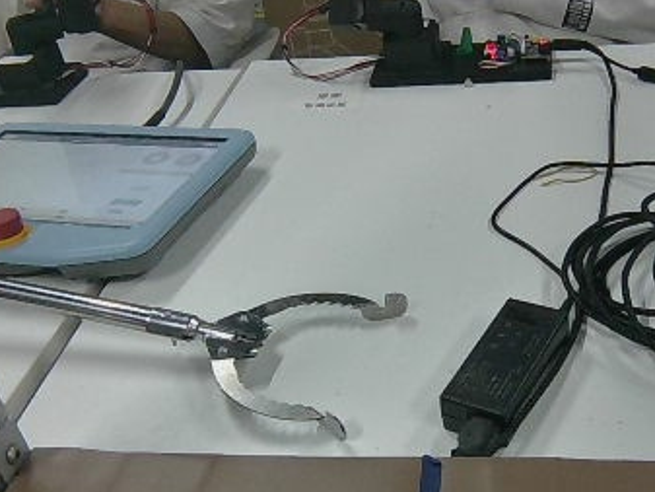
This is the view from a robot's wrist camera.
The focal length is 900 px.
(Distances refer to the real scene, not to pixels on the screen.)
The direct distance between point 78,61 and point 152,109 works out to 19.4 centimeters.
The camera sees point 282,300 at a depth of 67.5 centimeters.
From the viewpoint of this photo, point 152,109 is 102.7 centimeters away.
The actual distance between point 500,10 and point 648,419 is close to 74.5 centimeters.
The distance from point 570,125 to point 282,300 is 36.3 centimeters.
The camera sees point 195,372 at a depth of 64.7 centimeters.
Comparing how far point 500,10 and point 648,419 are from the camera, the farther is point 500,10.
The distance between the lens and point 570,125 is 86.3 centimeters.
